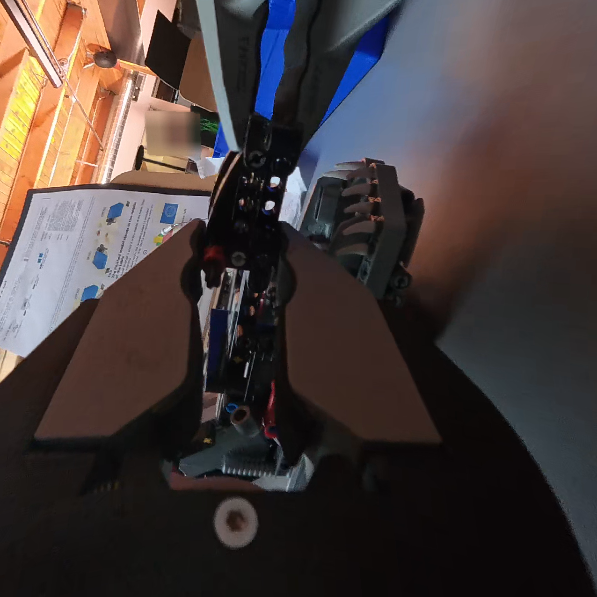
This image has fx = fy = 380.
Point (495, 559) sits 0.059 metres from the camera.
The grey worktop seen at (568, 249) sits 0.115 metres from the camera.
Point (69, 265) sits 0.539 metres from the camera.
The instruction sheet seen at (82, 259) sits 0.534 metres from the camera.
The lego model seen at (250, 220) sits 0.120 metres from the camera.
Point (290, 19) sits 0.238 metres from the camera.
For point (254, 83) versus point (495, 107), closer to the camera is point (254, 83).
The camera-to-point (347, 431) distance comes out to 0.069 metres.
